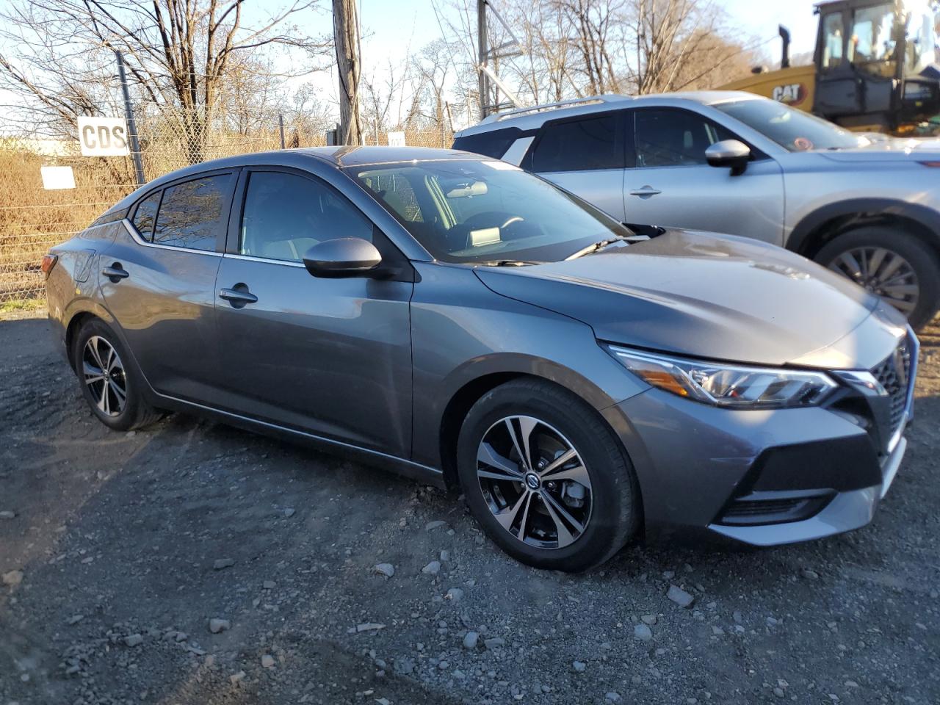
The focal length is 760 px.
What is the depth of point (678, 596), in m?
2.672
